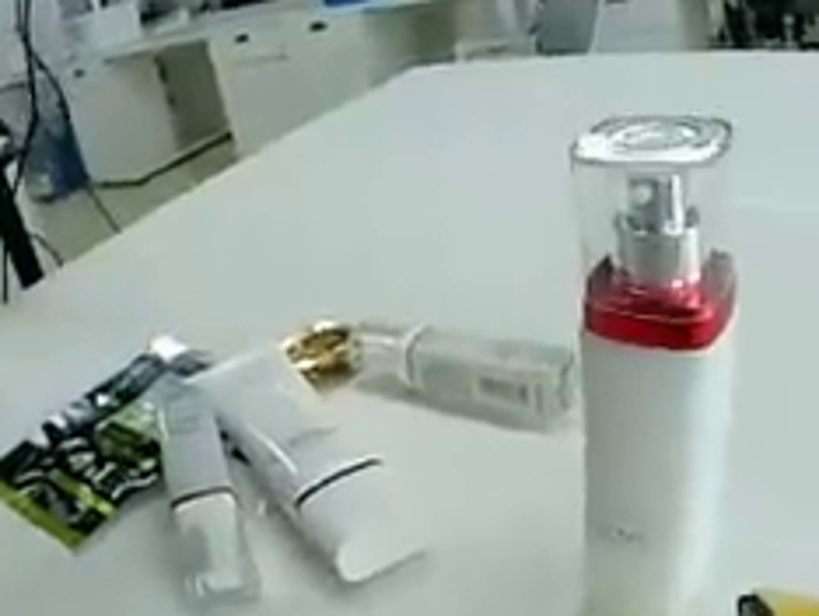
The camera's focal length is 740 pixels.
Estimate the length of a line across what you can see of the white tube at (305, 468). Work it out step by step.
True size ~ 3.9 cm
Edges: (273, 494), (344, 438)
Size in pixels = sqrt((344 - 273)**2 + (494 - 438)**2) = 90 px
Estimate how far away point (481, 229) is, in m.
0.561
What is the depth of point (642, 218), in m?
0.164
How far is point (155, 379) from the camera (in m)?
0.456
